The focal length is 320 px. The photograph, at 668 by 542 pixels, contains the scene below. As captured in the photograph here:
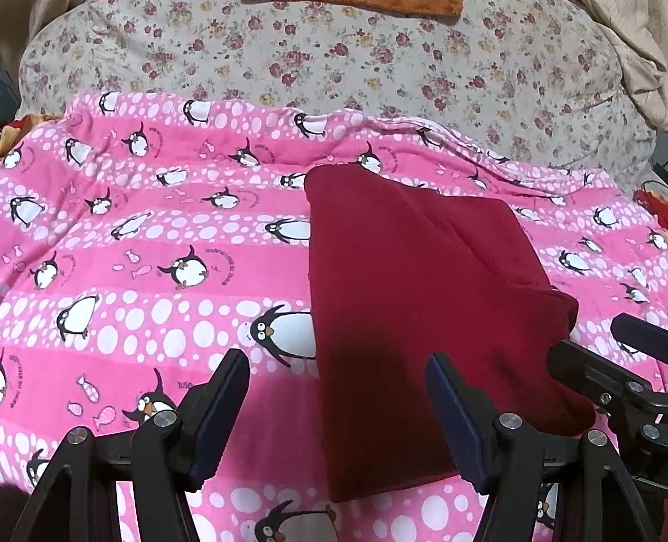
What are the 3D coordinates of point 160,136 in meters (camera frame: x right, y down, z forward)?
(-0.278, -0.219, 0.434)

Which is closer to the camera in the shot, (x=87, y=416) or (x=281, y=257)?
(x=87, y=416)

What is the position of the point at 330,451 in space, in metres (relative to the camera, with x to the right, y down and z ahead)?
(-0.002, 0.096, 0.153)

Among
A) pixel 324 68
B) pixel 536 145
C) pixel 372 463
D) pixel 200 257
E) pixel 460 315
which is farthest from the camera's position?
pixel 536 145

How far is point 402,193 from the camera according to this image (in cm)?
27.3

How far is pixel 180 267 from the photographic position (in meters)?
0.276

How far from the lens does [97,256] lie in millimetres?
275

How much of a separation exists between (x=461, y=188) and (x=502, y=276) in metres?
0.299

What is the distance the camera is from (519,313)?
0.188 m

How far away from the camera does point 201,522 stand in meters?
0.139

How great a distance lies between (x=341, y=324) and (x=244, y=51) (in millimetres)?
503

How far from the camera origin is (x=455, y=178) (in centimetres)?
47.8

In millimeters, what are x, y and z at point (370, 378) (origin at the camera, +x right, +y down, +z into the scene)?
(20, 59, 171)

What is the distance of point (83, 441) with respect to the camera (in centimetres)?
5.7

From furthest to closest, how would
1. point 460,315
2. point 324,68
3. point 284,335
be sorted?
1. point 324,68
2. point 284,335
3. point 460,315

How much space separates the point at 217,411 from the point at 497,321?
6.95 inches

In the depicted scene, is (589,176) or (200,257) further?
(589,176)

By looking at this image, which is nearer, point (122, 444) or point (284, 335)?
point (122, 444)

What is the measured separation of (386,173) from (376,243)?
0.929ft

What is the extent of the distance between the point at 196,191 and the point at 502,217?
364 millimetres

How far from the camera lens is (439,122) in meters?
0.489

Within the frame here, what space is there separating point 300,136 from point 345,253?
0.302 metres

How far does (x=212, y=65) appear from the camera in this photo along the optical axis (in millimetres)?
448
